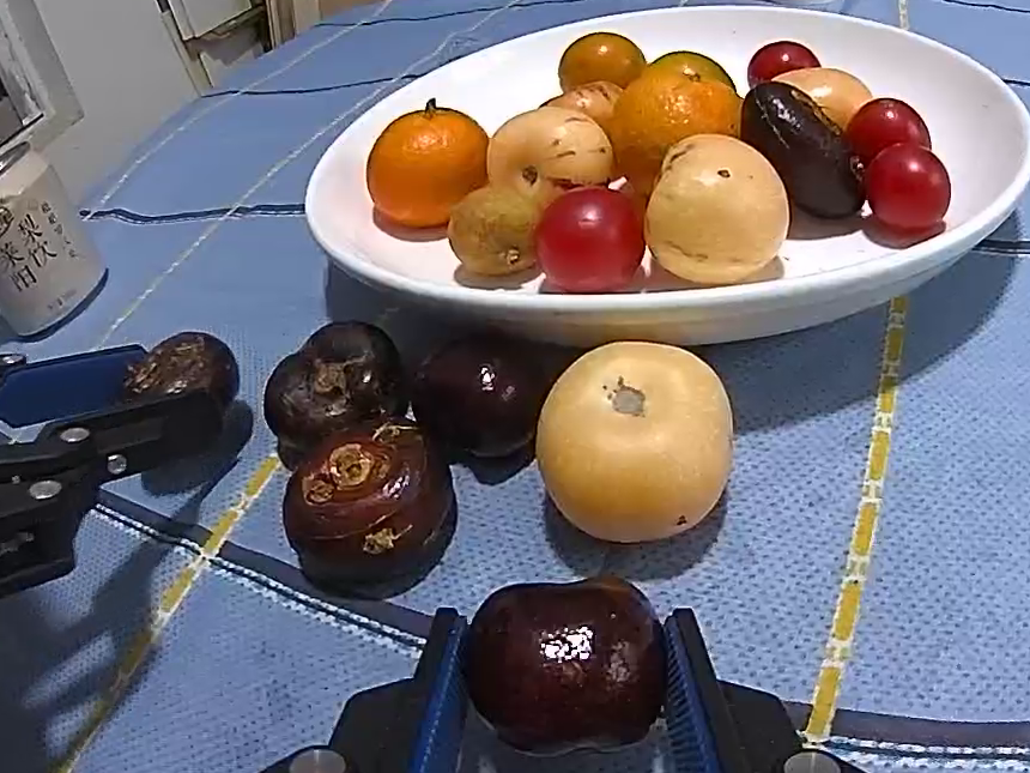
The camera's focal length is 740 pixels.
For a two-finger grasp, how wide is the tan round fruit at (x=632, y=430)? A rough figure will do.
40mm.
distance from the tan round fruit at (x=632, y=430) to the white plate at (x=799, y=295)? A rough figure will do.
47mm.
As seen in the photo, which lies farther from the camera: the dark fruit at (x=559, y=663) or the tan round fruit at (x=632, y=430)?
The tan round fruit.
